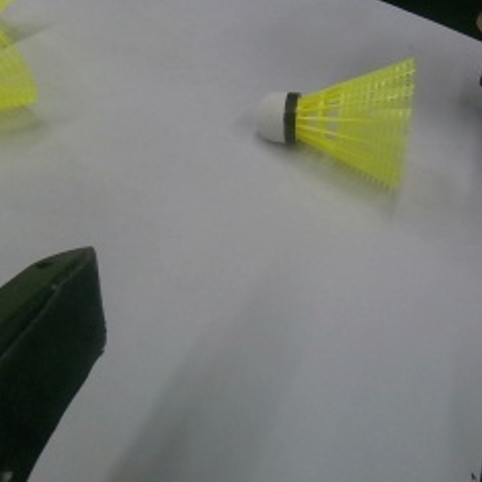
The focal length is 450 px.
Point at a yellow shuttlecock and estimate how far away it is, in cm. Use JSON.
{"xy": [347, 117], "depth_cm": 21.7}
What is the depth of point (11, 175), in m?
0.190
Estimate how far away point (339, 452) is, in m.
0.141
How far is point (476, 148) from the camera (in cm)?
29.1
